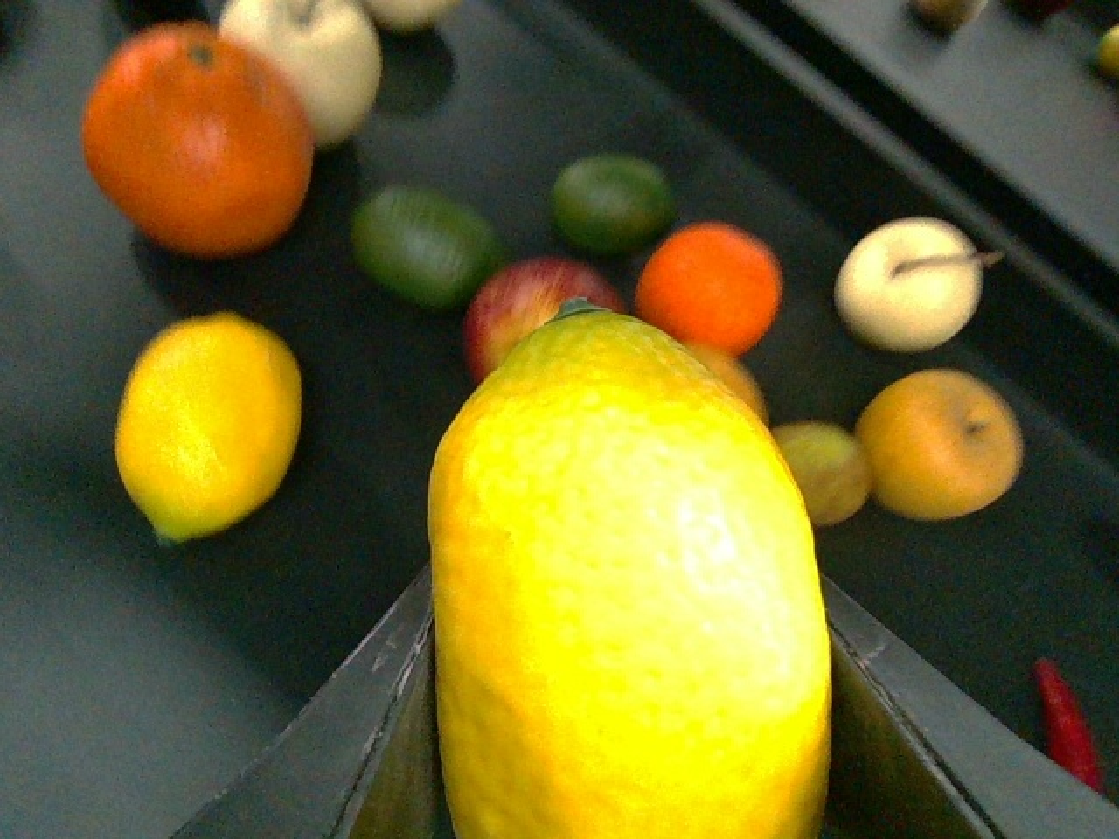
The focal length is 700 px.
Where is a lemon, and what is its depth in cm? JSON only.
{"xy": [632, 593], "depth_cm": 6.8}
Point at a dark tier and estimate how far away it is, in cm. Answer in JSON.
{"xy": [105, 701], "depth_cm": 24.9}
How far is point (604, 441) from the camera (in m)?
0.07
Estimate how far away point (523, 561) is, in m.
0.07
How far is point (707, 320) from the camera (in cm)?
37.7
